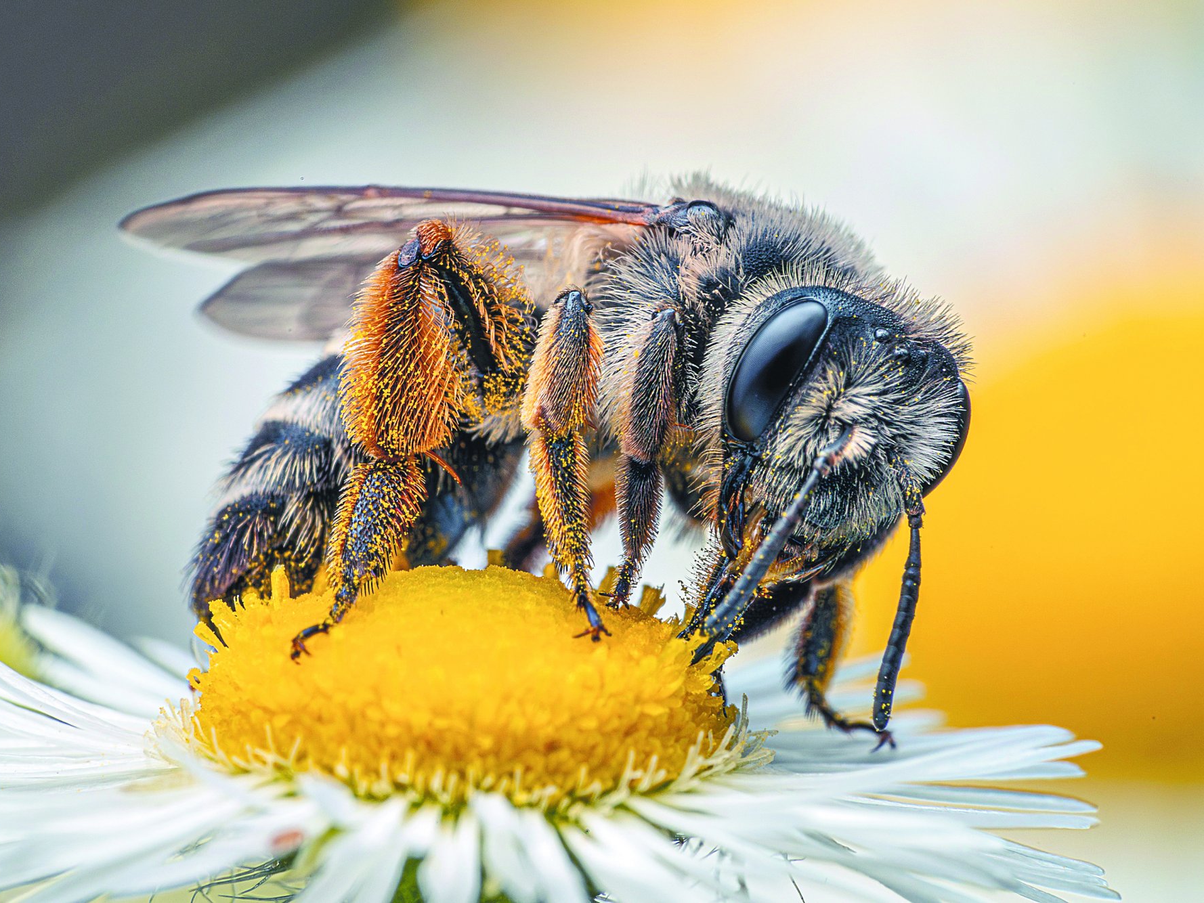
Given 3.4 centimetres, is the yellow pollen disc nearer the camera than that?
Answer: yes
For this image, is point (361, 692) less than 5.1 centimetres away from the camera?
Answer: yes
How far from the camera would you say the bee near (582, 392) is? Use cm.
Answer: The bee near (582, 392) sits 2.5 centimetres from the camera.
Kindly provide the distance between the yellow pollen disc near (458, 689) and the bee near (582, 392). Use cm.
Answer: From the yellow pollen disc near (458, 689) to the bee near (582, 392) it is 0.5 centimetres.
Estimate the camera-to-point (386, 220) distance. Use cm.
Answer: Point (386, 220) appears at a camera distance of 2.8 centimetres.
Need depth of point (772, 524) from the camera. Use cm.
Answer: Looking through the camera, point (772, 524) is about 2.4 centimetres away.
